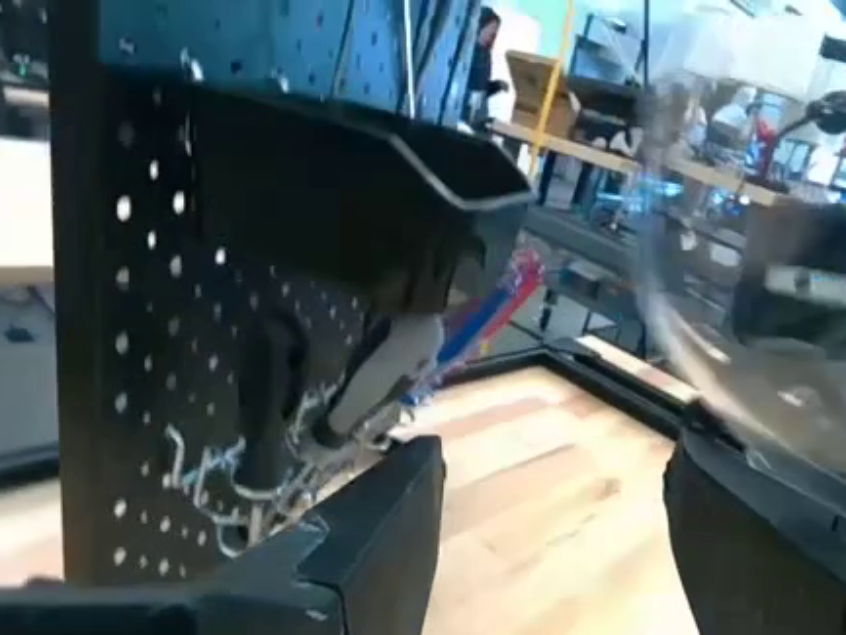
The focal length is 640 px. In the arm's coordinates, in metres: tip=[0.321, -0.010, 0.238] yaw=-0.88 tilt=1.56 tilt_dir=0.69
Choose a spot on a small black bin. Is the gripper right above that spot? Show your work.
Small black bin: pixel (360, 186)
Where the gripper would land: below the image
Gap right in the image ~ -0.063 m
Gap up in the image ~ 0.108 m
Image right, in the arm's axes = (cos(yaw), sin(yaw)) = (cos(-0.88), sin(-0.88)) = (0.637, -0.771)
Image up, in the arm's axes = (-sin(yaw), cos(yaw)) = (0.771, 0.637)
Move = gap right * image right + gap up * image up = -0.063 * (0.637, -0.771) + 0.108 * (0.771, 0.637) = (0.043, 0.117) m
New position = tip + move = (0.321, -0.010) + (0.043, 0.117) = (0.364, 0.107) m
Distance to move = sqrt(0.043**2 + 0.117**2) = 0.125 m
Lined up (within 0.02 m)? 0.125 >= 0.02, so no
